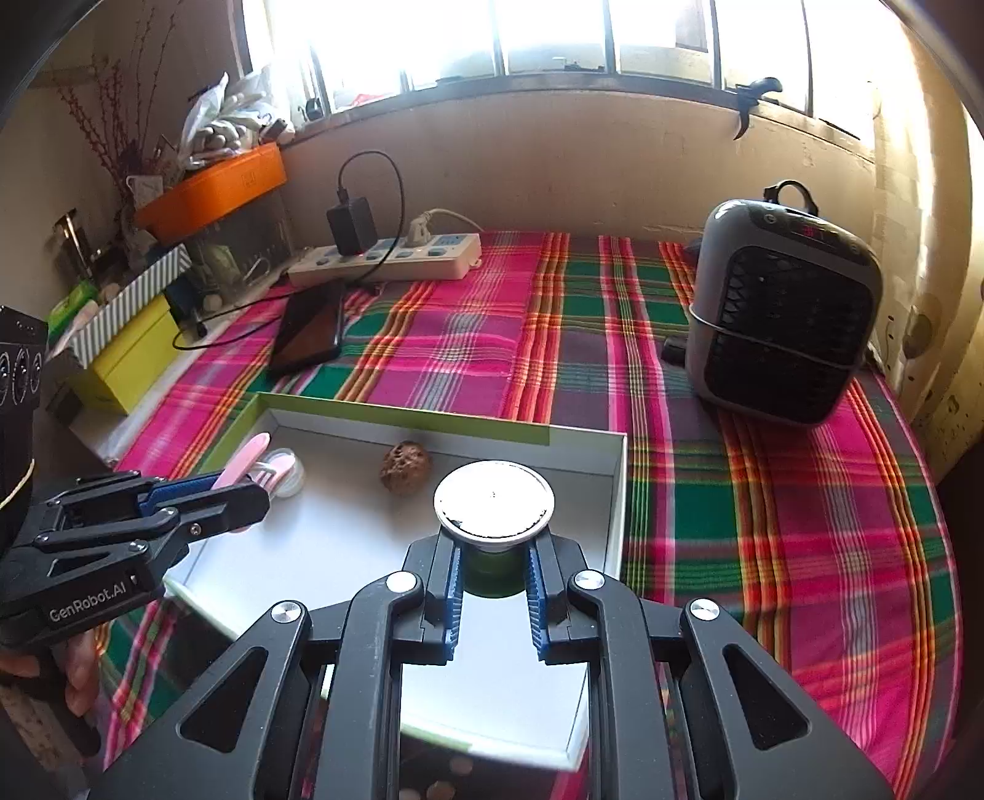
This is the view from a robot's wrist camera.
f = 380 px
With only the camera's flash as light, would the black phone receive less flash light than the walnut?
yes
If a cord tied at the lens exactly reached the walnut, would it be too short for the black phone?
yes
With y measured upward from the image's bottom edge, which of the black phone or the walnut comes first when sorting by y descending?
the black phone
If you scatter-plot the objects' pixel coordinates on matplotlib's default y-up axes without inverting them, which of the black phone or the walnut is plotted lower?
the black phone
